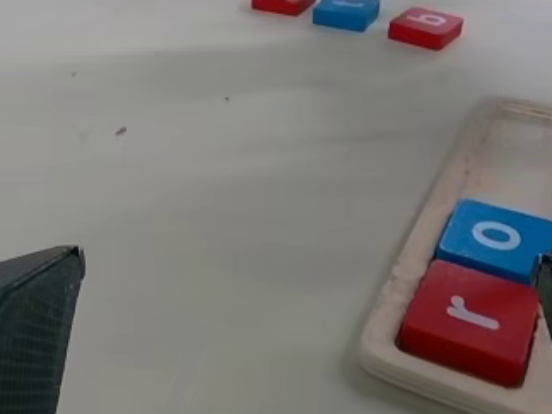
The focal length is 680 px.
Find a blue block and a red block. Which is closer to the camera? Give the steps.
Blue block: pixel (340, 11), depth ~ 35.8 cm
Red block: pixel (470, 322), depth ~ 17.0 cm
Depths: 17.0 < 35.8
Closer: red block
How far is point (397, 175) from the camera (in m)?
0.249
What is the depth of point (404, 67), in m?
0.322
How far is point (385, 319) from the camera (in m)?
0.177
